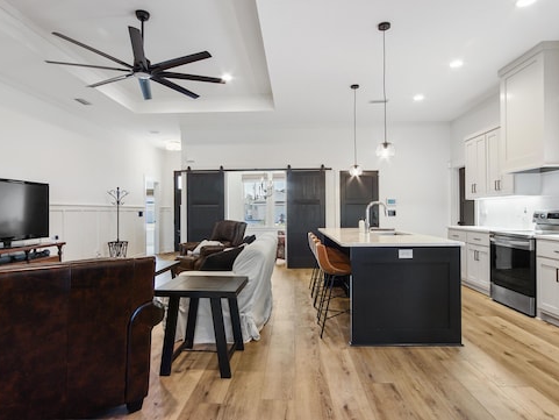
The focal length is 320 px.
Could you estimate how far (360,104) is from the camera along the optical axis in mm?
5245

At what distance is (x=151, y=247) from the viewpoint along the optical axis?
8.93m

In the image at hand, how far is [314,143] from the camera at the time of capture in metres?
6.65

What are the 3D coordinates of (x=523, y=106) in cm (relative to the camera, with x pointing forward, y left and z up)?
(364, -278, 118)

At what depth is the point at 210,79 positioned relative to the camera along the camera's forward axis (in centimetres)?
352

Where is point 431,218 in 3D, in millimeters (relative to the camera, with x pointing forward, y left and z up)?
(6518, -3106, -165)

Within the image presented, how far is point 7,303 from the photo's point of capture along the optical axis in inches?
56.9

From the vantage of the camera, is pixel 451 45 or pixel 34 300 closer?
pixel 34 300

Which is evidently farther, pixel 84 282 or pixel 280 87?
pixel 280 87

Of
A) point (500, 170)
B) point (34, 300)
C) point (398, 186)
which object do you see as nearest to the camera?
point (34, 300)

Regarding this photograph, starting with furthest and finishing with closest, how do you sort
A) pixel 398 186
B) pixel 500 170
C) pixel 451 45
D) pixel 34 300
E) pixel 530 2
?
pixel 398 186
pixel 500 170
pixel 451 45
pixel 530 2
pixel 34 300

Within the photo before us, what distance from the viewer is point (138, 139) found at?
7845 millimetres

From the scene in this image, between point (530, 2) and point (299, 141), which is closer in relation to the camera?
point (530, 2)

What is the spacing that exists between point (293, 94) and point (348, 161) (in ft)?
7.43

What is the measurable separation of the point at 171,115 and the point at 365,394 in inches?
217

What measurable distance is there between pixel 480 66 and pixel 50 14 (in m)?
4.83

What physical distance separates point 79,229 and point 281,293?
154 inches

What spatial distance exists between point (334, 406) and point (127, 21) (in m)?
3.98

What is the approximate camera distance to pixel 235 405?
6.30 feet

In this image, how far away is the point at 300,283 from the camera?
517 centimetres

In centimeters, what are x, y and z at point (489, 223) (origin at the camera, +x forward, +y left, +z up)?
(502, -331, -22)

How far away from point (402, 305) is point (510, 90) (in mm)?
3048

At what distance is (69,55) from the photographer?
13.3 feet
